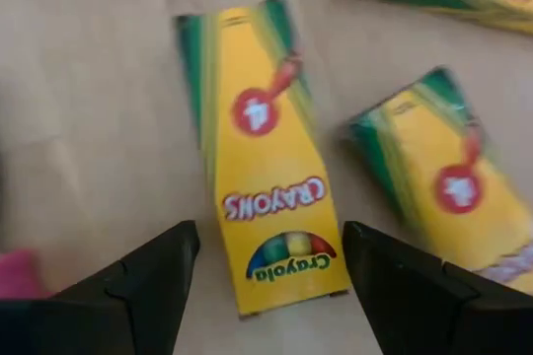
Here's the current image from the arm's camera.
What's the fingertip-to-target distance if the target is the yellow crayon pack at 242,137?
35 millimeters
Compute the lateral displacement of the yellow crayon box at 494,16 from the center of the fingertips.
right by 68 millimeters
What forward distance along the tool axis separates the fingertips from the yellow crayon box at 494,16?
12 millimeters
